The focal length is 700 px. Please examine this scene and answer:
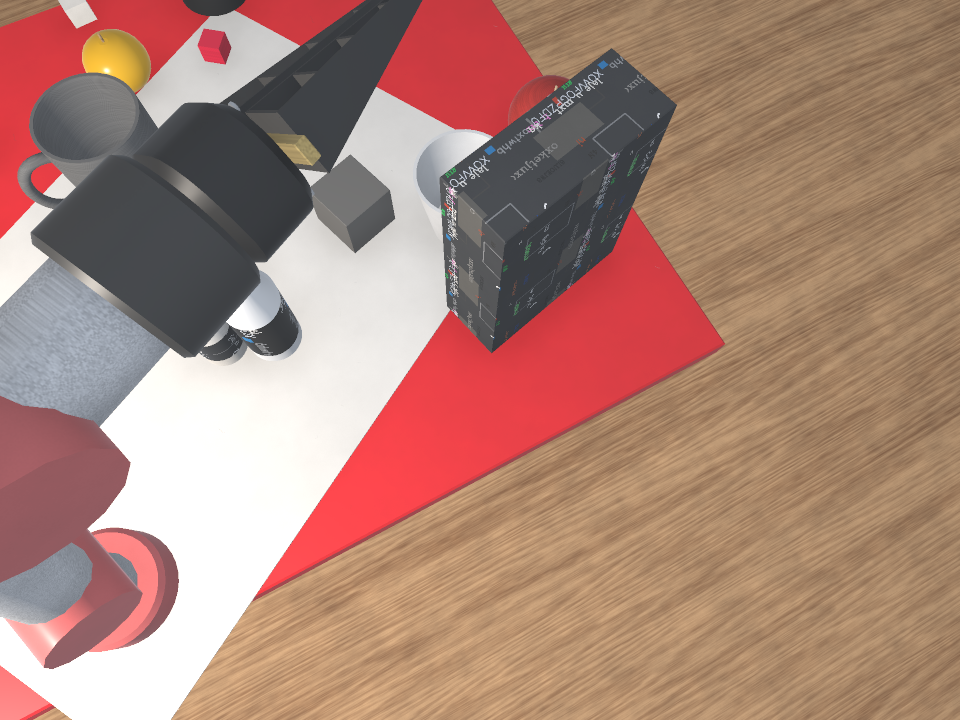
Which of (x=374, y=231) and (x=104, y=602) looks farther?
(x=374, y=231)

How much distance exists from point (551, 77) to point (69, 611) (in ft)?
1.91

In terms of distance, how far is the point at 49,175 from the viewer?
69.5cm

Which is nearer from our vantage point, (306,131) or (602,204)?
(306,131)

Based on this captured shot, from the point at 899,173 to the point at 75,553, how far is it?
1.84 metres

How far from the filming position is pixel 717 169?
1.65 meters

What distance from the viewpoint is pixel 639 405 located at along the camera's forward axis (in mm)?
1466

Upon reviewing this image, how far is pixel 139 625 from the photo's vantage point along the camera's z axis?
0.53m

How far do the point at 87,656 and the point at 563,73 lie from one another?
1.59 meters

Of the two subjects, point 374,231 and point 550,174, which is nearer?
point 550,174

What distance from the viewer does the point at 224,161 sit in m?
0.26

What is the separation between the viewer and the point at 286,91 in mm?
290

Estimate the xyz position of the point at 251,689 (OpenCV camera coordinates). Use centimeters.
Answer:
(-42.1, 60.7, 128.2)

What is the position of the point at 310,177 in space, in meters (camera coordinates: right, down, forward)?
(-0.170, -0.183, 0.699)

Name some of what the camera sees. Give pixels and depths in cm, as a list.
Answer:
- cube (352, 203): 63.1 cm

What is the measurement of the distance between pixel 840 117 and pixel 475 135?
4.765ft

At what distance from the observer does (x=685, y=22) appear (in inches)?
70.21

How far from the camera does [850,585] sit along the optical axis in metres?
1.36
